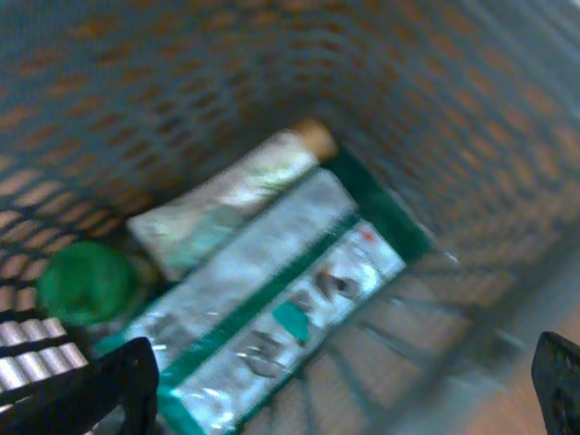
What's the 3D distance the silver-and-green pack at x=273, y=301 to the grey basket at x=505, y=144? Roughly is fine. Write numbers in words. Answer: Ten inches.
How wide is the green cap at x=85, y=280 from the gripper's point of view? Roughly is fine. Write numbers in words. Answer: Three inches.
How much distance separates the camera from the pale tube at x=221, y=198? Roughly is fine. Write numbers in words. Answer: Fifteen inches.
